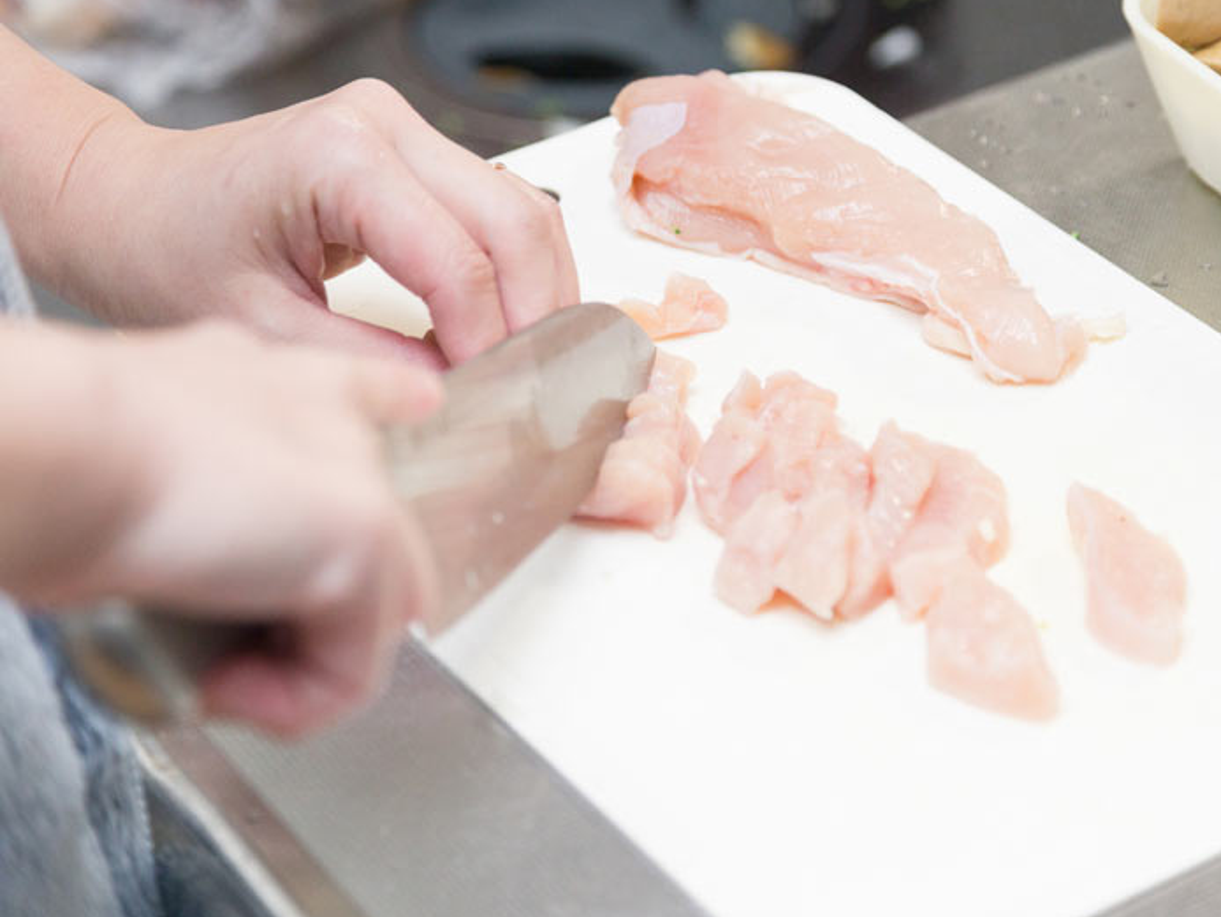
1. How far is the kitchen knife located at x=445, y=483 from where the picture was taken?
~31.0 in
